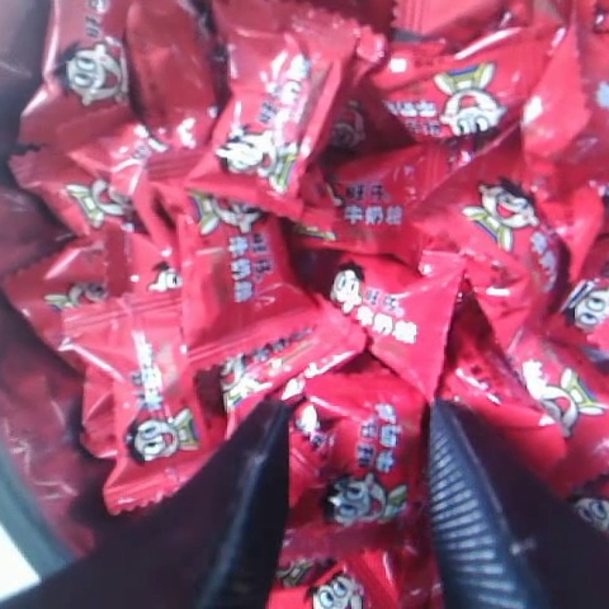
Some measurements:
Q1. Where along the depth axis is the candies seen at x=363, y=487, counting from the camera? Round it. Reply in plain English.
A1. The candies seen at x=363, y=487 sits about 12 cm away.

